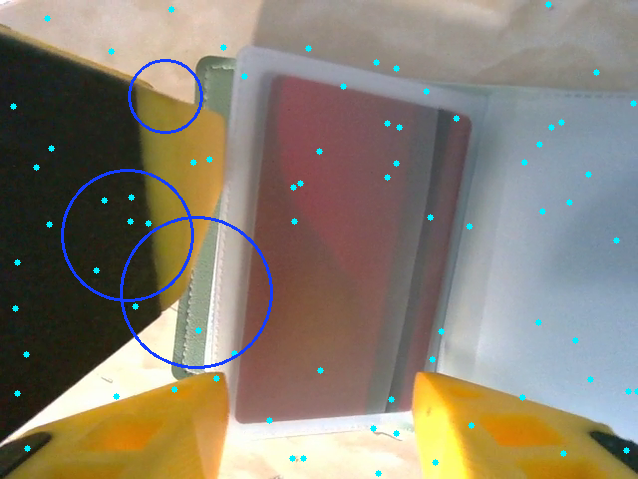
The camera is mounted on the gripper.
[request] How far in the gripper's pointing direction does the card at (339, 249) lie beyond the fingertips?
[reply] Around 0.5 inches forward.
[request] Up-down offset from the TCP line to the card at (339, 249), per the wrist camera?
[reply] I'd say 1.2 inches up.
